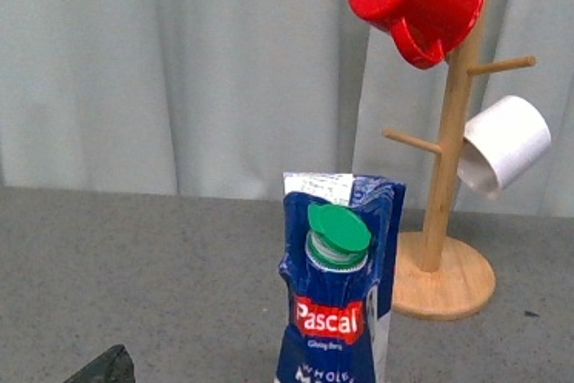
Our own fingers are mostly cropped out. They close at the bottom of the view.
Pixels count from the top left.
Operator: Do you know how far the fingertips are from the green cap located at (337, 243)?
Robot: Close to 0.193 metres.
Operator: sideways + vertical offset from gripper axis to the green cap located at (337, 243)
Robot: Go 0.006 metres to the left and 0.074 metres down.
